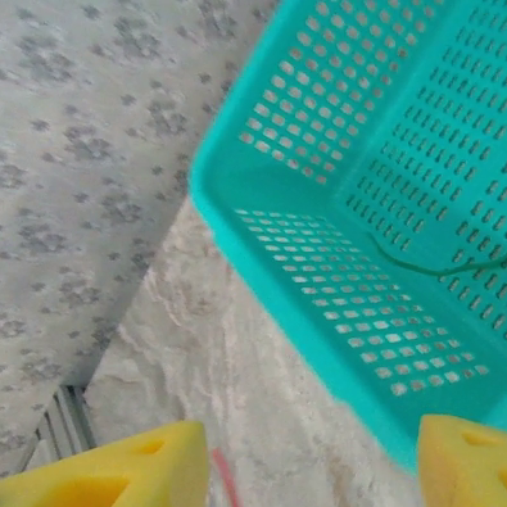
Q1. In your own frame, how far and which ways do you need to move to touch the teal basket near (389, 117)?
A1. 6.0 cm right, 0.5 cm up, 30.5 cm forward

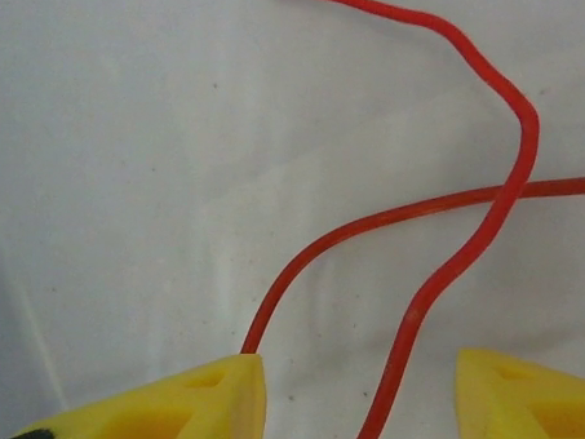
Q2. In your own frame, how far and which ways do you need to move to touch the white basket near (159, 125)?
A2. 5.2 cm left, 2.9 cm up, 5.8 cm forward

